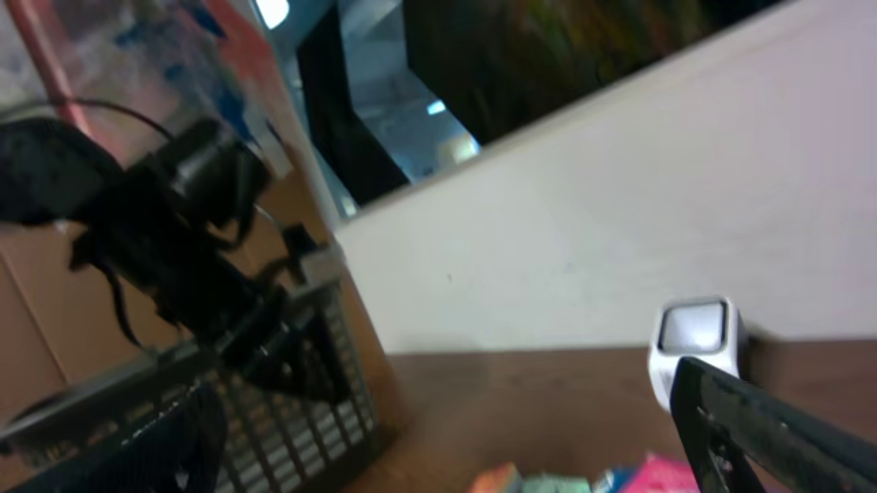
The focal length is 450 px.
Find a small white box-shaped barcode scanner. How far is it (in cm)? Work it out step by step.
Location: (702, 333)
Edge pixels: (648, 363), (744, 334)
Size in the image = sqrt((744 - 648)**2 + (363 - 334)**2) = 100 px
True size ~ 10.4 cm
Distance = focal length * true size / size in the image = 450 * 10.4 / 100 = 46.8 cm
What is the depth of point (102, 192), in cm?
27.9
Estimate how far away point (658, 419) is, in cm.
49.9
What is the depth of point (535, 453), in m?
0.529
